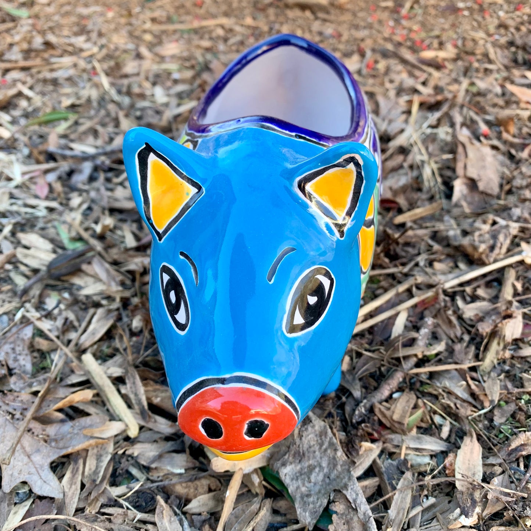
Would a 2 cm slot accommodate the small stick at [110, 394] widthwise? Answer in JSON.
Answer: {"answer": true}
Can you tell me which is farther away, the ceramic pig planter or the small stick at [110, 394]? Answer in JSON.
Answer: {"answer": "small stick"}
